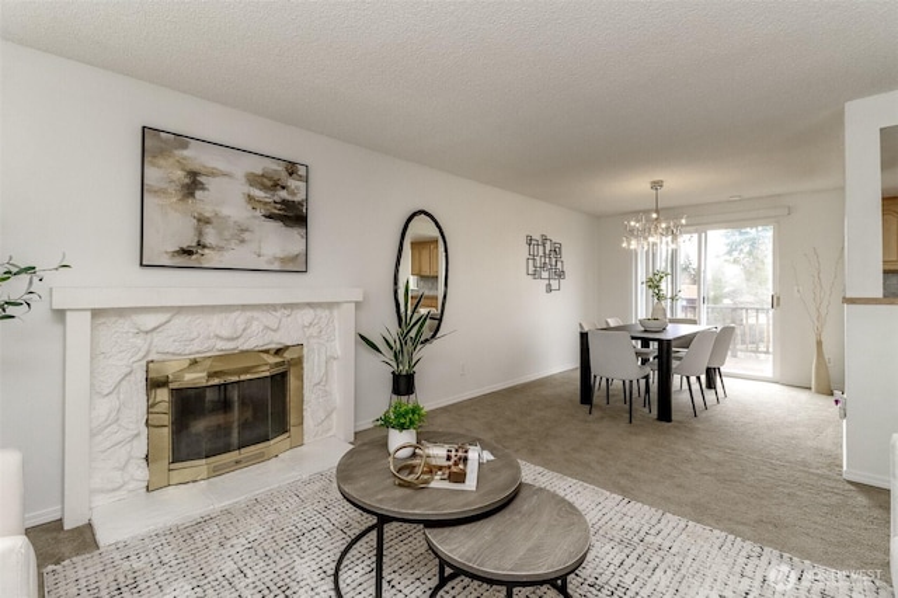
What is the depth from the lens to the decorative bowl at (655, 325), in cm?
451.6
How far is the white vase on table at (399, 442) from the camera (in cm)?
202.5
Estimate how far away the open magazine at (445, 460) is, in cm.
187.4
